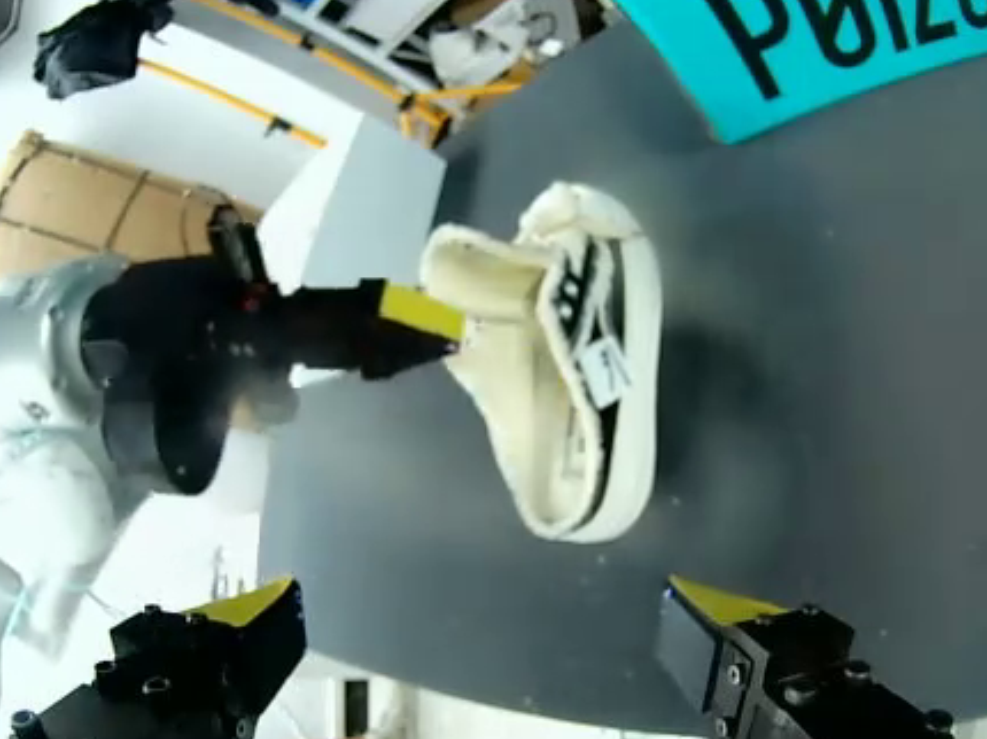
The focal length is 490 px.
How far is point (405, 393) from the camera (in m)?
0.513
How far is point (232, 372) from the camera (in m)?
0.198
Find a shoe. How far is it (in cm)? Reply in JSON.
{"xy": [600, 327], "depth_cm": 27.1}
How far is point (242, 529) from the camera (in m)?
1.252
